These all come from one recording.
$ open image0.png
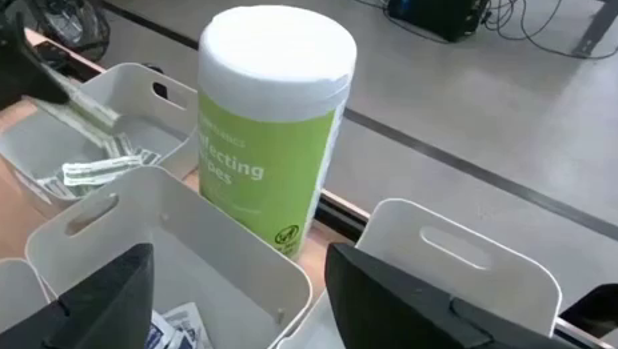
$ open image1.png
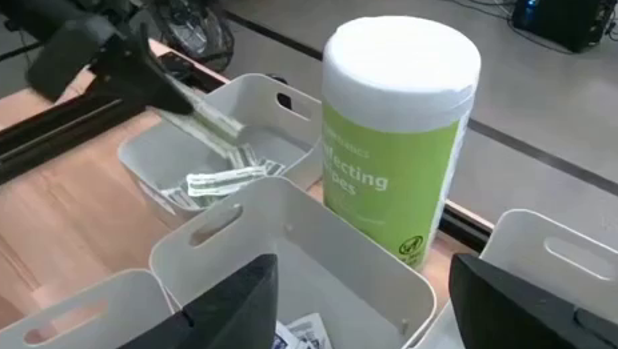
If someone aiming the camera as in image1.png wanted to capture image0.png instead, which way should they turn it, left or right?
Right.
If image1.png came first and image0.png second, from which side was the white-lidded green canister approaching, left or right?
Right.
